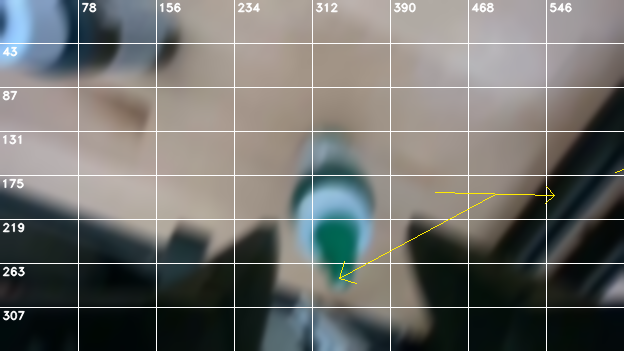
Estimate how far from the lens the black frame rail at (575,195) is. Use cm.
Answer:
19.1
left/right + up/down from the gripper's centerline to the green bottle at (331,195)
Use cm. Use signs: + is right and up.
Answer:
(-0.4, 1.1)
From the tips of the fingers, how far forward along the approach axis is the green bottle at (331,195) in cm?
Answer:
0.5
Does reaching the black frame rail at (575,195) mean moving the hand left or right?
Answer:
right
